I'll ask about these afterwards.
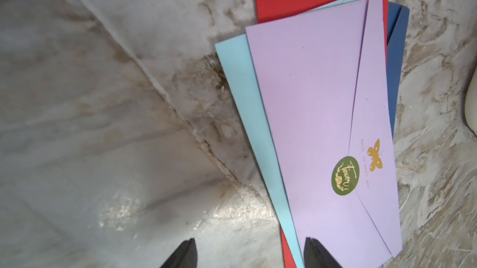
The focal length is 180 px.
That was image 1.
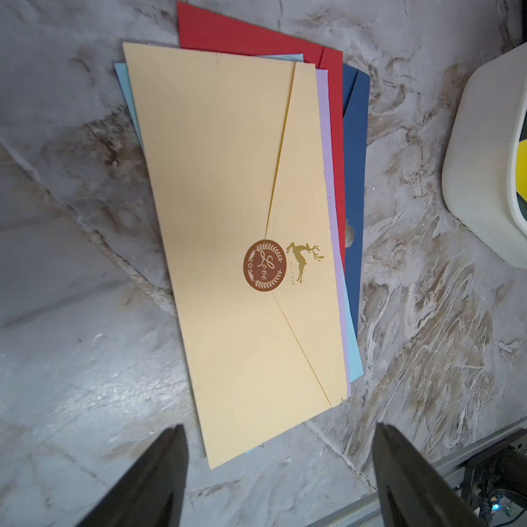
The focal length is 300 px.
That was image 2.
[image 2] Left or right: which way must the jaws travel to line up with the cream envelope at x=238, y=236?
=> left
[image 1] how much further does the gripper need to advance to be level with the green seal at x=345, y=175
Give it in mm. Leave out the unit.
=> 66
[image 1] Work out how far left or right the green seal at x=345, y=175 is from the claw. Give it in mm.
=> right 82
